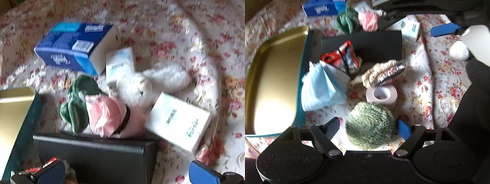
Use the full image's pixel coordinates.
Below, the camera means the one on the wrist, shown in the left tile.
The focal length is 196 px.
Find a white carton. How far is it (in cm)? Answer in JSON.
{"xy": [178, 122], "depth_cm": 23.0}
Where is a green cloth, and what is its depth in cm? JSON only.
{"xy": [79, 101], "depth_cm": 25.5}
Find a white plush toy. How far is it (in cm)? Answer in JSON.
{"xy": [149, 83], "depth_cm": 26.5}
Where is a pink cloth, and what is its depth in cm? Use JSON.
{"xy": [108, 114], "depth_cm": 22.2}
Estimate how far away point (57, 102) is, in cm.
34.7
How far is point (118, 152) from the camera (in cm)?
21.0
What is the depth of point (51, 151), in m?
0.246
